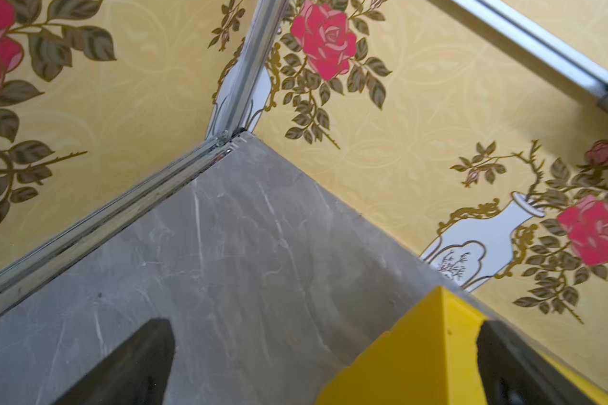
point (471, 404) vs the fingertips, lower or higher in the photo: lower
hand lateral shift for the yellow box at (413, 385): 6.5 centimeters right
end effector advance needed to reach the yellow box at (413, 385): 6.8 centimeters
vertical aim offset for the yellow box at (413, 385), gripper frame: 14.2 centimeters down
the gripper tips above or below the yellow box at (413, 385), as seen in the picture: above
